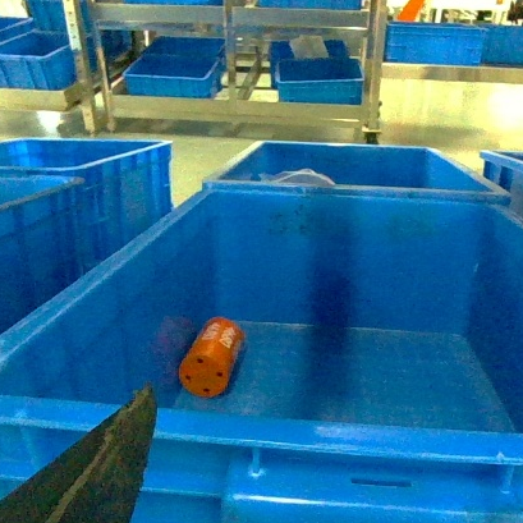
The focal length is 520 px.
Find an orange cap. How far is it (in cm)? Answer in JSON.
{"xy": [210, 358], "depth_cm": 44.6}
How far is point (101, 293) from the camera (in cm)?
28.8
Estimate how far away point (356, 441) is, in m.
0.161
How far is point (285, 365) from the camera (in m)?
0.523
